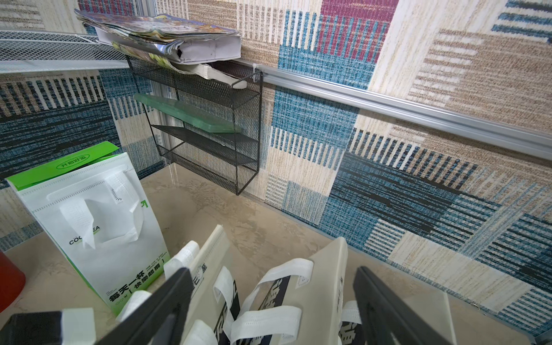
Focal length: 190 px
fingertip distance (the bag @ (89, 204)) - 0.326 metres.
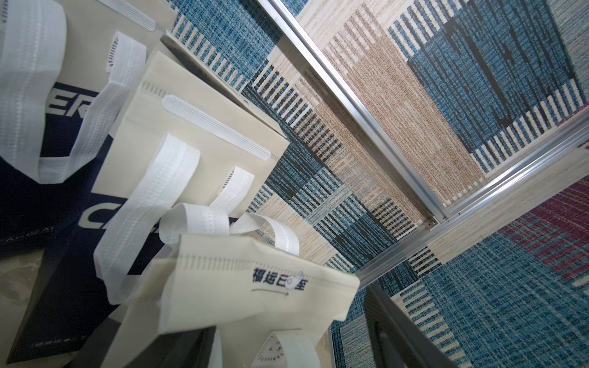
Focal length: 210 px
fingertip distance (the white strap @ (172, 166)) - 0.106 metres.
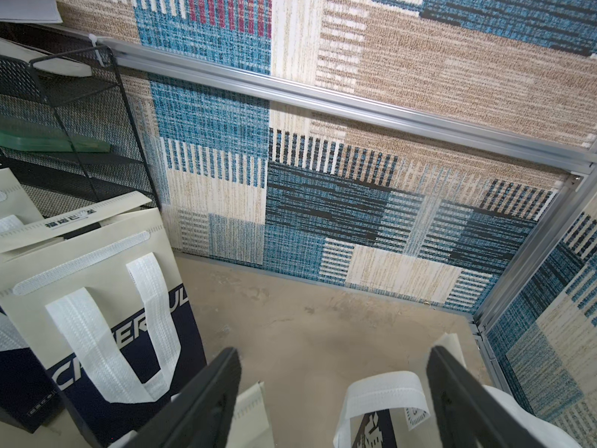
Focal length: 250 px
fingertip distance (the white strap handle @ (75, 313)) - 0.243 metres.
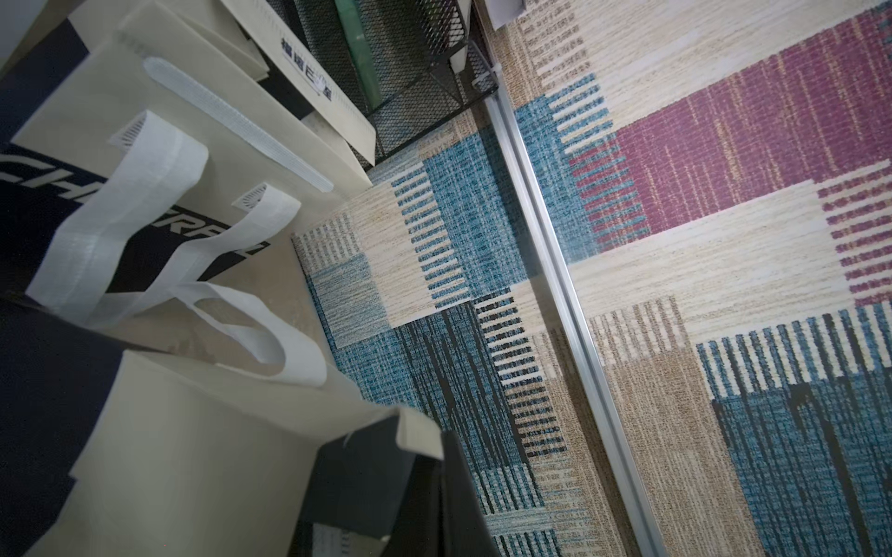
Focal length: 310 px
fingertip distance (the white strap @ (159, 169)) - 0.156 metres.
